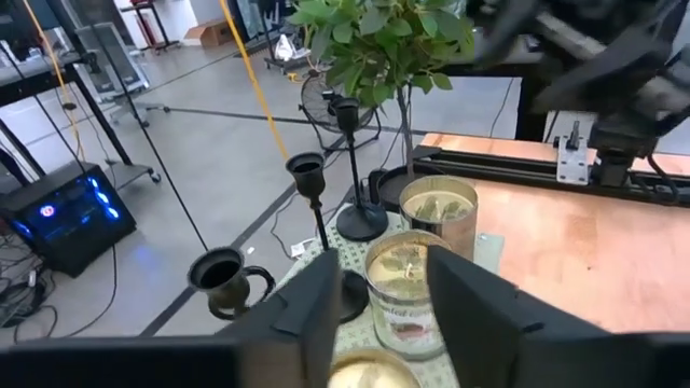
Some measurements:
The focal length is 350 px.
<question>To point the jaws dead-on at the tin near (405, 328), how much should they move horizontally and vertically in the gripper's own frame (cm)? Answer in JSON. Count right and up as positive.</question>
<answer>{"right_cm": 4, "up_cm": -14}</answer>
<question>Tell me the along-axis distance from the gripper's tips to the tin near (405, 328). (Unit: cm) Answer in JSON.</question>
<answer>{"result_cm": 13}</answer>
